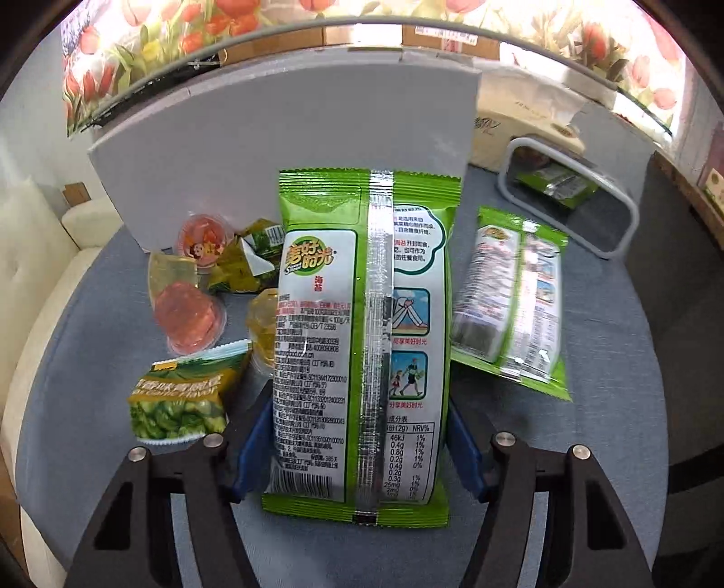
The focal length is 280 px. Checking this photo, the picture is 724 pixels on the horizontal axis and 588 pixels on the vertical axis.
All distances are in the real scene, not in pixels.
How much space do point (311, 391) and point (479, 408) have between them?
0.086 metres

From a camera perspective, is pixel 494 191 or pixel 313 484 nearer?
pixel 313 484

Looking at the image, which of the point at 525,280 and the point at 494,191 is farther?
the point at 494,191

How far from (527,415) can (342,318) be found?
110mm

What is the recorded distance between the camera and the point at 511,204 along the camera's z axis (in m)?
0.221

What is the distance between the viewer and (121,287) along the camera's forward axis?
18.1 centimetres

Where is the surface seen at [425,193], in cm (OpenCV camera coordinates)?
(2.8, -4.9, 10.4)

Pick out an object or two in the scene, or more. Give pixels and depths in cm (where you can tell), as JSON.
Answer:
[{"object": "white-rimmed tray", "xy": [629, 217]}, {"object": "jelly cups", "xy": [188, 317], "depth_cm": 13.7}, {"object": "seaweed pack", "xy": [358, 344], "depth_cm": 9.3}, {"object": "green pea packet", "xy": [181, 398], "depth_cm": 9.7}]

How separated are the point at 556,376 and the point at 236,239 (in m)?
0.188

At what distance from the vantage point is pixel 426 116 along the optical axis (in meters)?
0.138

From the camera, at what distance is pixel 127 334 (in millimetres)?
154

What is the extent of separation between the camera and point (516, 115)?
19.2cm

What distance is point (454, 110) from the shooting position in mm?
133

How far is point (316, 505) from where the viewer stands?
8.6cm

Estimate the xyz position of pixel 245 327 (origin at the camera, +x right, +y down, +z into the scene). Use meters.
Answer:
(-0.066, 0.009, 0.156)

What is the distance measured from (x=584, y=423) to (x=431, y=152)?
0.196 m

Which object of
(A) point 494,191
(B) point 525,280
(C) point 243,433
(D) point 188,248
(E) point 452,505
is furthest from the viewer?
(A) point 494,191

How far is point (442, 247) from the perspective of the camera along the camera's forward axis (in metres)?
0.099
